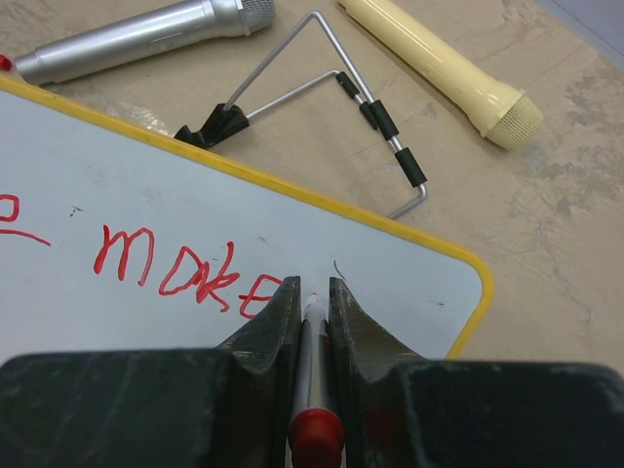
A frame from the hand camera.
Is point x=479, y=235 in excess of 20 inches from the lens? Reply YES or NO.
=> NO
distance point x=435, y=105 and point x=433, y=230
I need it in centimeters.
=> 12.4 centimeters
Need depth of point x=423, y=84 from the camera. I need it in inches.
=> 14.6 inches
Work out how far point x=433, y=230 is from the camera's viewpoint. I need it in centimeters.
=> 34.4 centimeters
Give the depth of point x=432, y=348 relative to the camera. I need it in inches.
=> 8.2 inches
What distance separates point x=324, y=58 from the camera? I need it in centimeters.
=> 37.3 centimeters
